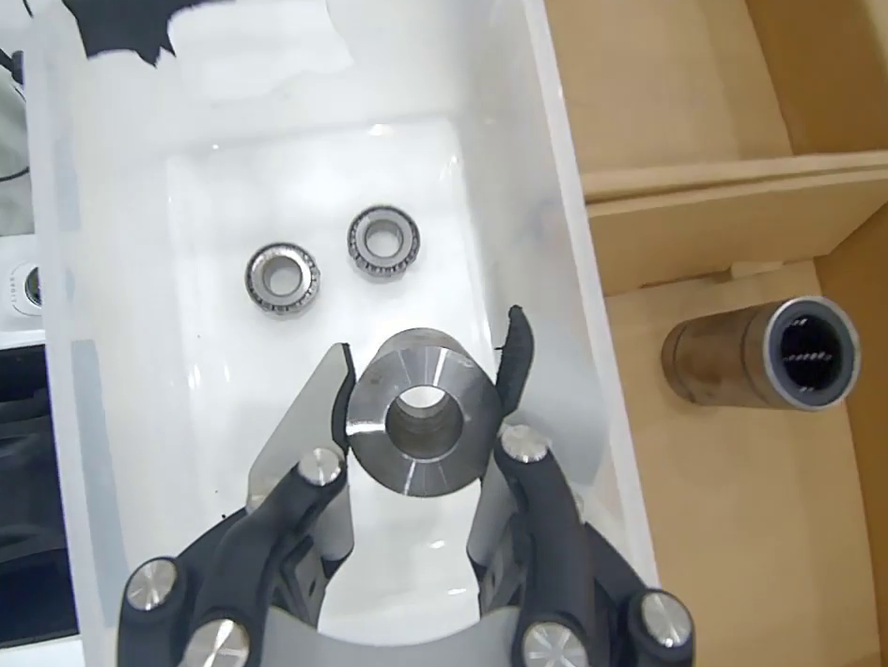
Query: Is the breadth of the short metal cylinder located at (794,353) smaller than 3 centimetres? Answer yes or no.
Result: No.
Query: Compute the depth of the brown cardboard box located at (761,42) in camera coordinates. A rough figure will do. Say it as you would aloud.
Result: Twenty-seven centimetres.
